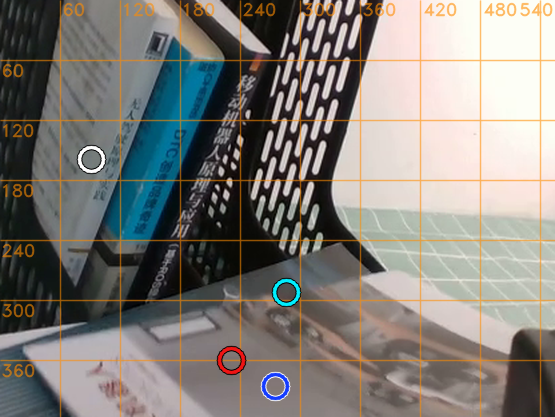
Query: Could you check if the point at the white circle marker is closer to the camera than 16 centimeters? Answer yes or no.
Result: no
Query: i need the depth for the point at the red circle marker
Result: It's 39.0 centimeters away.
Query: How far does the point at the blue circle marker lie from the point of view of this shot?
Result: The point at the blue circle marker sits about 37.9 centimeters away.
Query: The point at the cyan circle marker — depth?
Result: 46.0 centimeters or so.
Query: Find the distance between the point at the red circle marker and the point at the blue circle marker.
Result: 2.6 centimeters or so.
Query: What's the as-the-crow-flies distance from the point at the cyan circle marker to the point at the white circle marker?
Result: Best guess: 13.7 centimeters.
